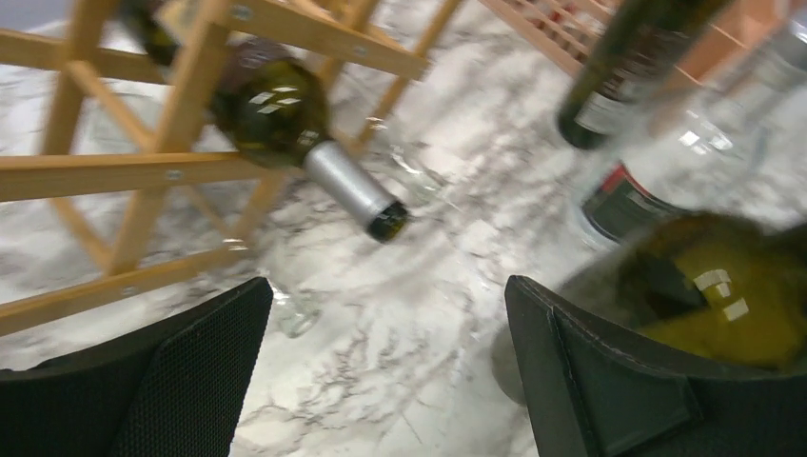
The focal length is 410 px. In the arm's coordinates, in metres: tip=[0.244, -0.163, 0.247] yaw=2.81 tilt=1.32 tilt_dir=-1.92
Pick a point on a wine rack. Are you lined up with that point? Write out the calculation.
Wine rack: pixel (324, 26)
Where the gripper would land if it went straight down: (381, 371)
Error right in the picture: about -0.040 m
Error up in the picture: about 0.179 m
Picture right, in the arm's axes = (cos(yaw), sin(yaw)) = (cos(2.81), sin(2.81)) = (-0.946, 0.326)
Picture up, in the arm's axes = (-sin(yaw), cos(yaw)) = (-0.326, -0.946)
Move = error right * picture right + error up * picture up = -0.040 * (-0.946, 0.326) + 0.179 * (-0.326, -0.946) = (-0.021, -0.182) m
Goal = tip + move = (0.244, -0.163) + (-0.021, -0.182) = (0.223, -0.345) m
Length of the move = sqrt((-0.021)^2 + (-0.182)^2) = 0.183 m
Lined up (within 0.02 m)? 0.183 >= 0.02, so no
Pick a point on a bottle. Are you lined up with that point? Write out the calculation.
Bottle: pixel (654, 30)
Where the gripper would land if it went straight down: (381, 371)
Error right in the picture: about 0.209 m
Error up in the picture: about 0.233 m
Picture right, in the arm's axes = (cos(yaw), sin(yaw)) = (cos(2.81), sin(2.81)) = (-0.946, 0.326)
Picture up, in the arm's axes = (-sin(yaw), cos(yaw)) = (-0.326, -0.946)
Move = error right * picture right + error up * picture up = 0.209 * (-0.946, 0.326) + 0.233 * (-0.326, -0.946) = (-0.274, -0.152) m
Goal = tip + move = (0.244, -0.163) + (-0.274, -0.152) = (-0.030, -0.315) m
Length of the move = sqrt((-0.274)^2 + (-0.152)^2) = 0.313 m
Lined up (within 0.02 m)? 0.313 >= 0.02, so no
